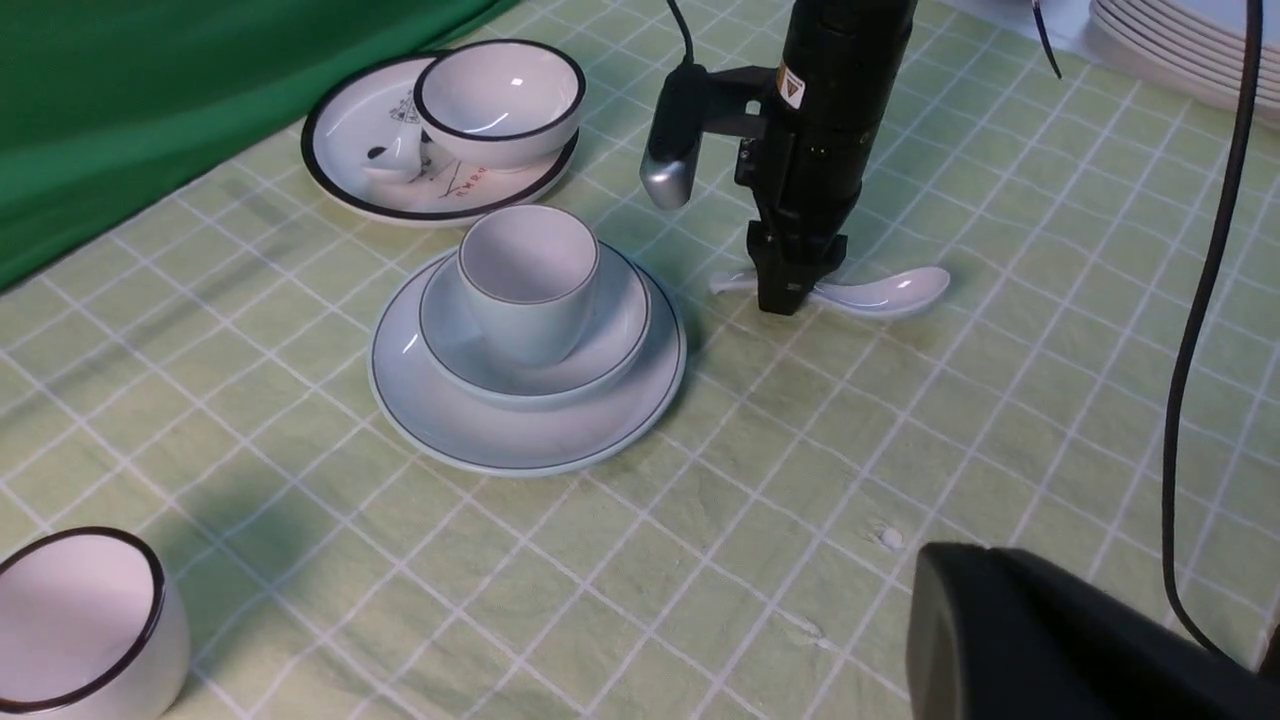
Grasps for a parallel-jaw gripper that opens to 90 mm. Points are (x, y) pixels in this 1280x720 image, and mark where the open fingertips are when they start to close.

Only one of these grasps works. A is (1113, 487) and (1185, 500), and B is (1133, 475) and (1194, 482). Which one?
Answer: B

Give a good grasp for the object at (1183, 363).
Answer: [[1136, 441], [1195, 447]]

